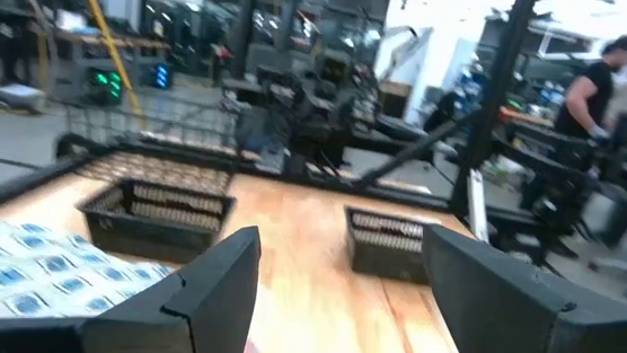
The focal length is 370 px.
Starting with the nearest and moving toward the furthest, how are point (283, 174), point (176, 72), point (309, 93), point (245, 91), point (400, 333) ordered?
1. point (400, 333)
2. point (309, 93)
3. point (283, 174)
4. point (245, 91)
5. point (176, 72)

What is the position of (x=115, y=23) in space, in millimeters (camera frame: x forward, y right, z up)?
(4637, -2562, 1985)

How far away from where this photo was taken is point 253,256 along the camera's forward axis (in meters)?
0.09

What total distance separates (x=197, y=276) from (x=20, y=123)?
4265 millimetres

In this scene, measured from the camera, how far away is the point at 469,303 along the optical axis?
82 mm

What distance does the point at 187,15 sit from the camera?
4657mm

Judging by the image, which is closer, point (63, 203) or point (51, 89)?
point (63, 203)

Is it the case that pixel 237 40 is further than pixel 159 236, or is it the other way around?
pixel 237 40

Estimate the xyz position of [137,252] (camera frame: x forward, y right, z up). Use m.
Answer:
(0.412, -0.201, -0.086)

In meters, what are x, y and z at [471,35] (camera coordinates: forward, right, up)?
(3.867, 1.683, 1.498)

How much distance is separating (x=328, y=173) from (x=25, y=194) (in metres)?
0.54

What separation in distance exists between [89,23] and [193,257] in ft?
16.82

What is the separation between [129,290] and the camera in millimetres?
279

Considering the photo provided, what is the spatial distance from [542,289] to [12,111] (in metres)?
4.78

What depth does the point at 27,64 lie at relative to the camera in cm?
388.3

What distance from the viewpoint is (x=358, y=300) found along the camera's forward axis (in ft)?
1.40

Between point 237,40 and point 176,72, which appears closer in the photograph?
point 237,40

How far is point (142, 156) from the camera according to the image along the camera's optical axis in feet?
2.40

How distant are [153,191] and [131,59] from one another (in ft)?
16.68

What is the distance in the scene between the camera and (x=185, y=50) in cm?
479.0

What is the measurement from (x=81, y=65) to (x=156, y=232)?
4784 millimetres

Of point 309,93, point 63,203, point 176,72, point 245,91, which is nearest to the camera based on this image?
point 63,203

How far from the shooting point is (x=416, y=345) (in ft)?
1.22
